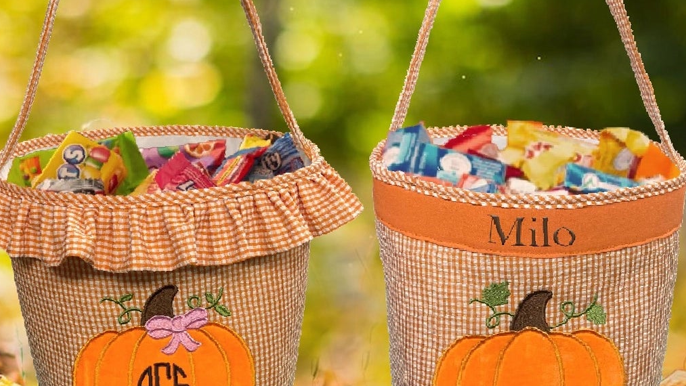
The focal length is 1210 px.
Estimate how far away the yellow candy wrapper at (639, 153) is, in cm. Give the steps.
Opposite edges: (592, 152), (678, 173)
True size ≈ 20.1 cm
Apparent size = sqrt((678 - 592)^2 + (173 - 152)^2) = 89 px
Distance from the camera = focal length * true size / apparent size = 1210 * 20.1 / 89 = 273.3 cm
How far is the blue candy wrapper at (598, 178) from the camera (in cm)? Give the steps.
Opposite edges: (565, 166), (634, 186)
True size ≈ 15.1 cm
Apparent size = sqrt((634 - 565)^2 + (186 - 166)^2) = 72 px
Distance from the camera = focal length * true size / apparent size = 1210 * 15.1 / 72 = 253.8 cm
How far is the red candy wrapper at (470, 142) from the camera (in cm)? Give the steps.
Opposite edges: (442, 145), (497, 157)
True size ≈ 13.3 cm
Apparent size = sqrt((497 - 442)^2 + (157 - 145)^2) = 56 px
Distance from the camera = focal length * true size / apparent size = 1210 * 13.3 / 56 = 287.4 cm
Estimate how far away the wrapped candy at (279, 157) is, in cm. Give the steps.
Opposite edges: (244, 180), (297, 147)
True size ≈ 14.4 cm
Apparent size = sqrt((297 - 244)^2 + (180 - 147)^2) = 62 px
Distance from the camera = focal length * true size / apparent size = 1210 * 14.4 / 62 = 281.0 cm
